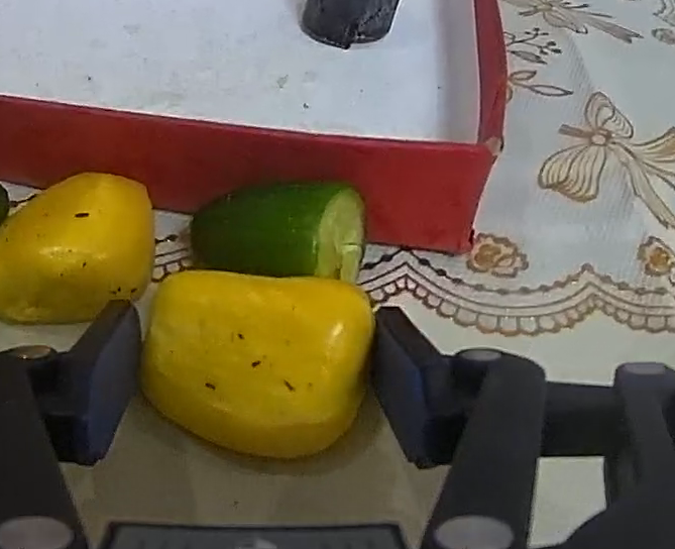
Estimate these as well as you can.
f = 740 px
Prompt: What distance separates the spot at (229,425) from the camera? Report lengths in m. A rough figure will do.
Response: ~0.14 meters

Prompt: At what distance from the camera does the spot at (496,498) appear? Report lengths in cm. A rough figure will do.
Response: ~7 centimeters

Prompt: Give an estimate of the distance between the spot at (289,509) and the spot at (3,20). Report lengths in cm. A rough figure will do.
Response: ~22 centimeters

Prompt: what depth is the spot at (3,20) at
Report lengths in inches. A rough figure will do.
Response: ~10 inches

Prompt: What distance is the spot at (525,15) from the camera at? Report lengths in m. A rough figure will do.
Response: ~0.32 meters

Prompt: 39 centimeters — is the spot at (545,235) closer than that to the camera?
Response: Yes

